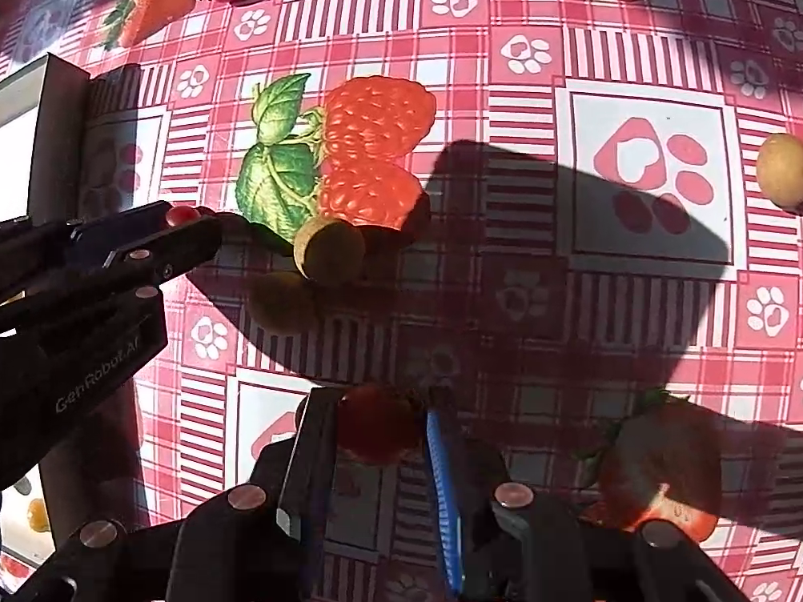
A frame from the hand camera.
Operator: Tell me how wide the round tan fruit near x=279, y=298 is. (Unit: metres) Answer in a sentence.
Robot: It measures about 0.024 m.
